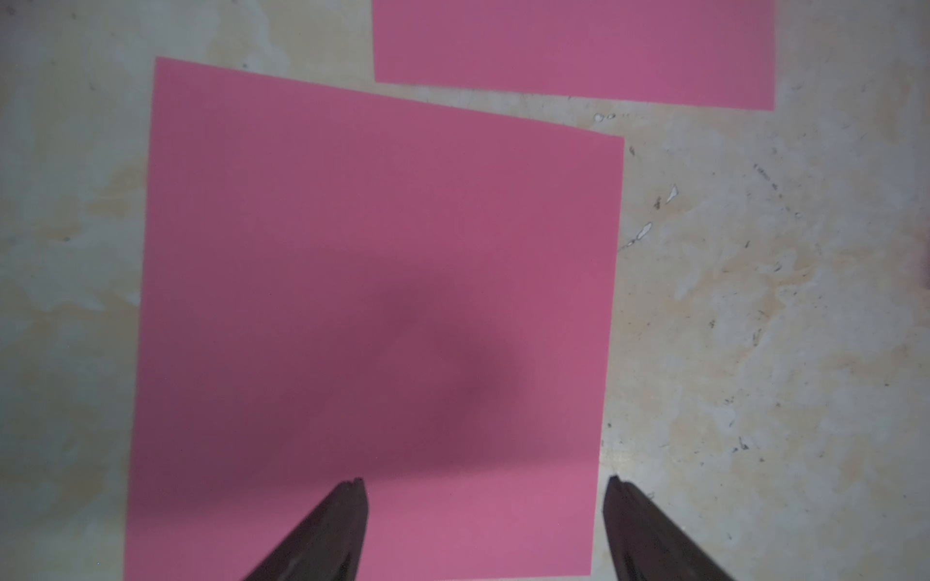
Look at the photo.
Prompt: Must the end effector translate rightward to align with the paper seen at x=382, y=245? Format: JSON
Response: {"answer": false}

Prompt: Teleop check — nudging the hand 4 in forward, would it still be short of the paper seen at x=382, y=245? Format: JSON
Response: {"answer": false}

